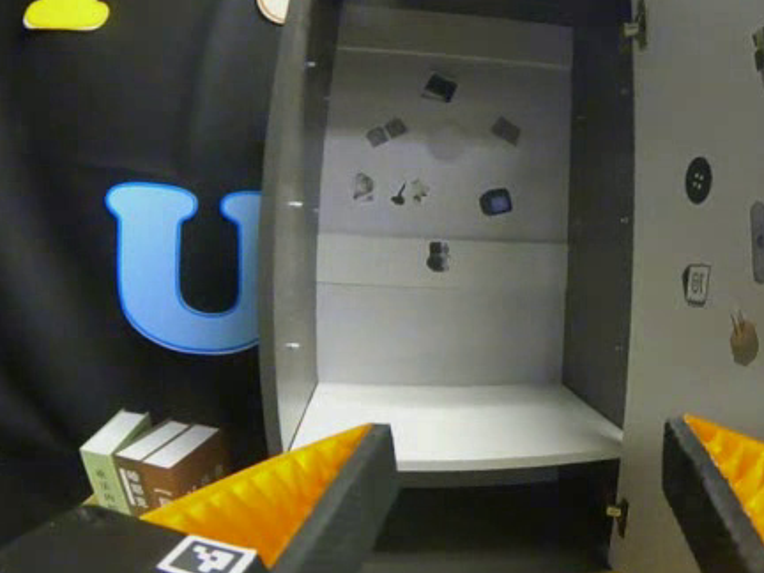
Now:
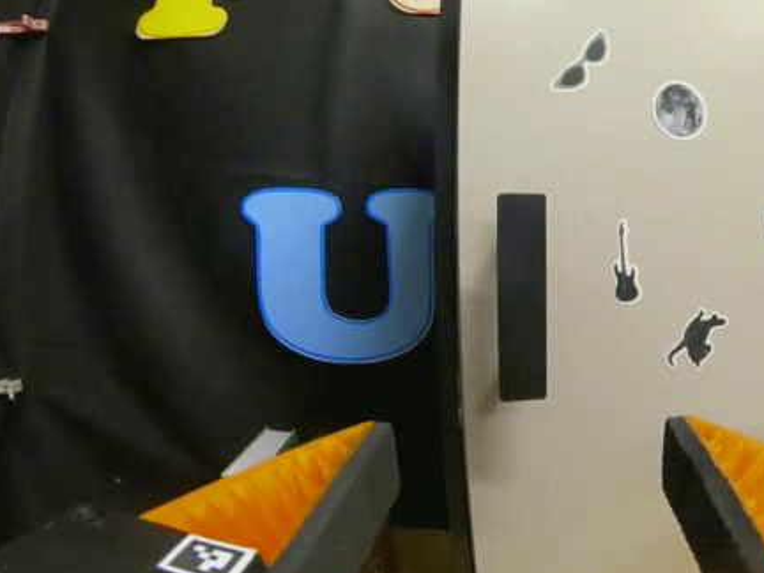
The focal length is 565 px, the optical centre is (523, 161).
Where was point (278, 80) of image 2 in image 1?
[150, 78]
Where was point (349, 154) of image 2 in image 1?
[208, 155]
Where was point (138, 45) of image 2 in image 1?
[23, 33]
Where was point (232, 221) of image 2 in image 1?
[96, 212]
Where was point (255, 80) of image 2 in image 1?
[129, 77]
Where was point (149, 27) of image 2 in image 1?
[36, 17]
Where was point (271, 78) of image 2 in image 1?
[144, 76]
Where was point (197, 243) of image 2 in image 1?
[64, 231]
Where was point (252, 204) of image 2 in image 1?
[115, 196]
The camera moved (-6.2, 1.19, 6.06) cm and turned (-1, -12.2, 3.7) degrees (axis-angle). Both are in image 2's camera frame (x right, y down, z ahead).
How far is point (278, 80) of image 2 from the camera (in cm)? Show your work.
In image 1: (150, 78)
Lens distortion: too large to triangulate
Depth ~ 88.4 cm
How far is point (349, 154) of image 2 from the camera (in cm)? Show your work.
In image 1: (208, 155)
Lens distortion: too large to triangulate
Depth ~ 88.6 cm
